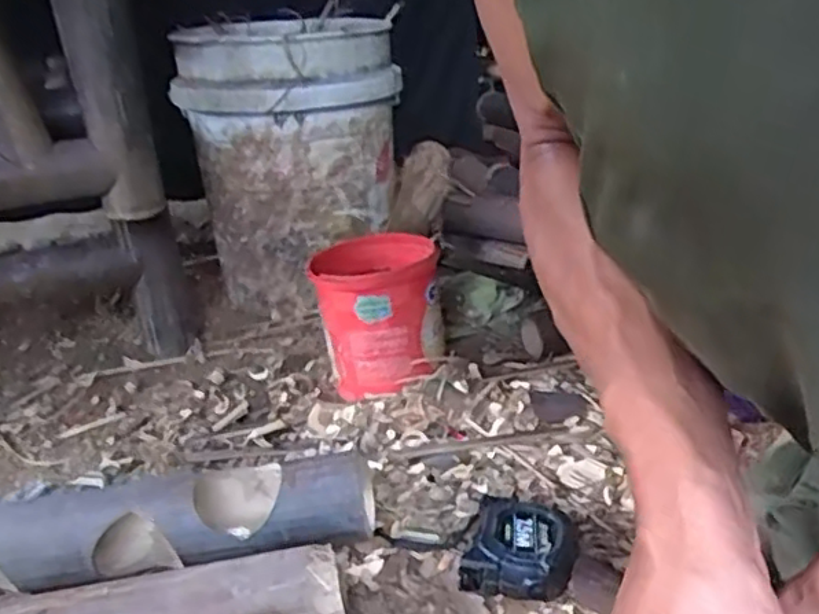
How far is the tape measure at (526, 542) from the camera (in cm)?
60.9
